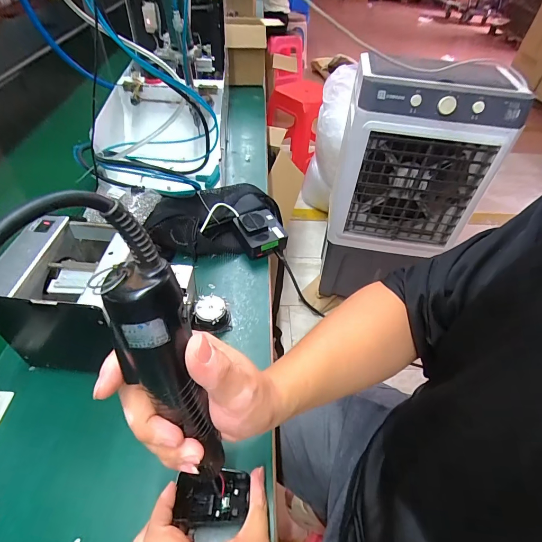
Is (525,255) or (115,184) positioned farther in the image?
(115,184)

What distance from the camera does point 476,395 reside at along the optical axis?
26.6cm

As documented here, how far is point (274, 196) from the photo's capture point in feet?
5.75

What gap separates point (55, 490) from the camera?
1.104ft

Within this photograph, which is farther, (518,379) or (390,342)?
(390,342)

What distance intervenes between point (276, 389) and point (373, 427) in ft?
0.98

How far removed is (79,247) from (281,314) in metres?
1.00

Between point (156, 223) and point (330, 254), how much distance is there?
858 millimetres

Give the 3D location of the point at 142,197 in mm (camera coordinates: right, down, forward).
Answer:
(-217, -125, 567)

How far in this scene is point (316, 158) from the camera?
157.1cm

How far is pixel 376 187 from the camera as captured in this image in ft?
3.24

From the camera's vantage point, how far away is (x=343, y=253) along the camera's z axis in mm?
1275

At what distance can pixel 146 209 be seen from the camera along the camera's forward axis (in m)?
0.56

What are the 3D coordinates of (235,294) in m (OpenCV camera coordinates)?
(-0.055, 0.036, 0.515)

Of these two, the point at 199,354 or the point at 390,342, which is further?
the point at 390,342

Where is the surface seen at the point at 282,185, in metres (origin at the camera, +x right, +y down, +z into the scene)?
(0.061, -0.435, 1.704)

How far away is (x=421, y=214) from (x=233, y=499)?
0.95 m

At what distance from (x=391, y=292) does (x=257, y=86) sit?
2.995 feet

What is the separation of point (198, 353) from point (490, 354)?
0.724 feet

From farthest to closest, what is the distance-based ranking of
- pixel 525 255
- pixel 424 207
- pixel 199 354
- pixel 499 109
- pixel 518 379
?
pixel 424 207 > pixel 499 109 > pixel 525 255 > pixel 518 379 > pixel 199 354

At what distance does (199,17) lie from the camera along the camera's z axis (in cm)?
67.8

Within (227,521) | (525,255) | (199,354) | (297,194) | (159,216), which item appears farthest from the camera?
(297,194)

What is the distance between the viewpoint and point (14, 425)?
0.37 metres
